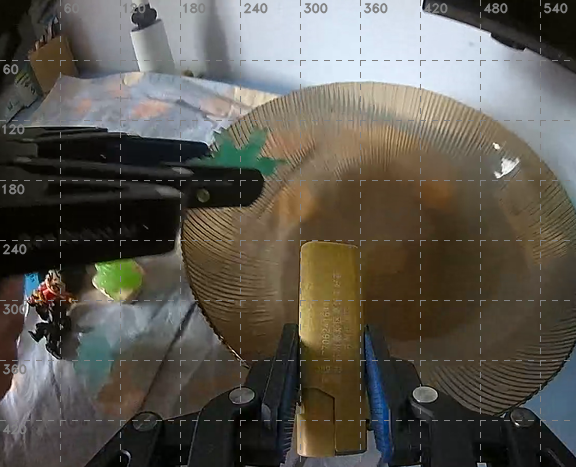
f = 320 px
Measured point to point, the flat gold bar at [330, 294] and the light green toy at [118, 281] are 0.17 metres apart.
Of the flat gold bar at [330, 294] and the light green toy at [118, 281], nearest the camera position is the flat gold bar.
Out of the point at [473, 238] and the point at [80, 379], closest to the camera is the point at [80, 379].
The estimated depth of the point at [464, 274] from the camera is 0.22 metres.
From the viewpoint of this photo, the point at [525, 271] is 0.19 metres away.
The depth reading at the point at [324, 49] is 0.33 metres.
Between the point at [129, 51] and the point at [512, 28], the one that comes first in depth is the point at [512, 28].
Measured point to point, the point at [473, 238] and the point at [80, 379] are 0.34 metres apart.
